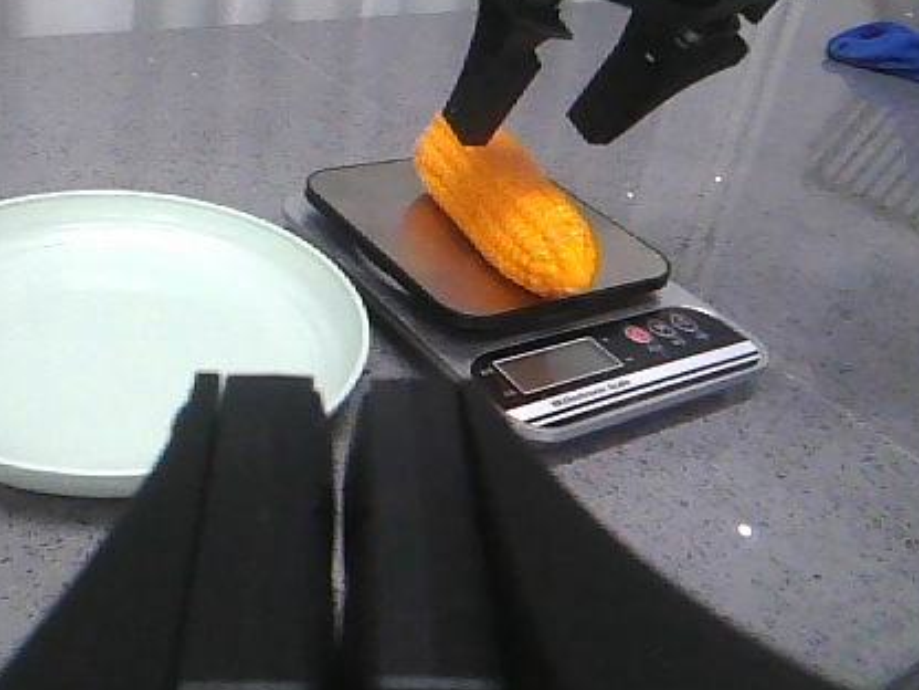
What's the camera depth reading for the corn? 481 millimeters
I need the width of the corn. 45 millimeters
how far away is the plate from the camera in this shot 438 millimeters
